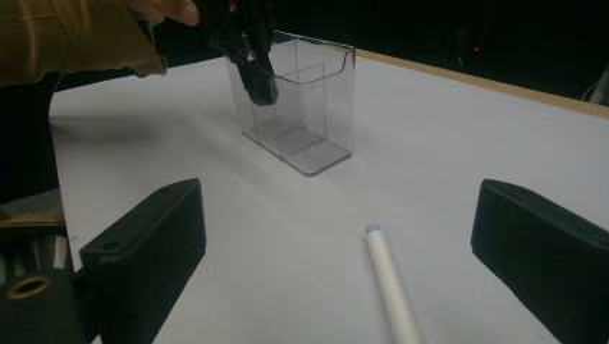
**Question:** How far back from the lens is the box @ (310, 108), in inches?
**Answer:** The camera is 9.7 in from the box @ (310, 108).

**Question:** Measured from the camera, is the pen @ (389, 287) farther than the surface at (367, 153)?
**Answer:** No

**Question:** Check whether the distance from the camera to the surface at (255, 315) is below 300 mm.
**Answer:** Yes

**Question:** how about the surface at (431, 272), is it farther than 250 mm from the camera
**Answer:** No

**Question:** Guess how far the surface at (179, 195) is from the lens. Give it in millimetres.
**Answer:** The camera is 77 mm from the surface at (179, 195).

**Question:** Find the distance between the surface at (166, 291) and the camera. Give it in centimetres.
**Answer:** About 6.9 cm from the camera.

